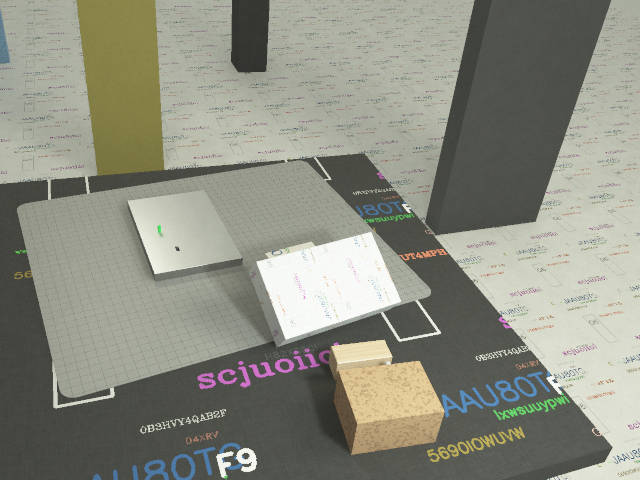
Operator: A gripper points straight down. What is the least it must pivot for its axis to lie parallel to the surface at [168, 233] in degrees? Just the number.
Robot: 90
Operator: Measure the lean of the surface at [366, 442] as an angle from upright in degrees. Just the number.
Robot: 0
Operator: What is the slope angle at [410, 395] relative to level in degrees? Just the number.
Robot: 0
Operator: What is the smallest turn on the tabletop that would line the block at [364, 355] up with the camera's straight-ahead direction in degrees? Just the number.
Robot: 72
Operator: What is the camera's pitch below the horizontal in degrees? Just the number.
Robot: 35
